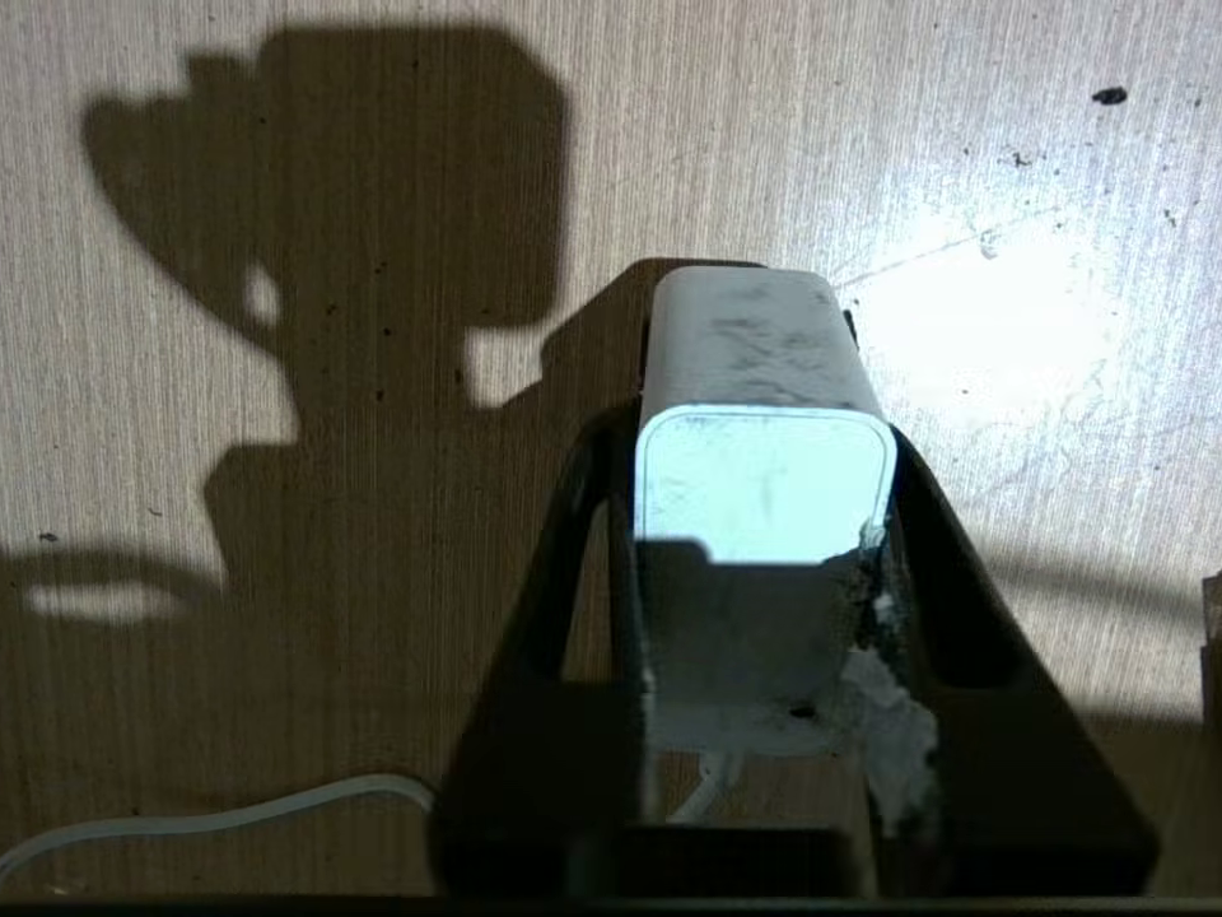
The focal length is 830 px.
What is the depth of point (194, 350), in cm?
15.6
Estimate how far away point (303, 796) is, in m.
0.179
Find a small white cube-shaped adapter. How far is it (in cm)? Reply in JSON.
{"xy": [764, 437], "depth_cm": 10.3}
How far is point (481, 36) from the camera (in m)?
0.141
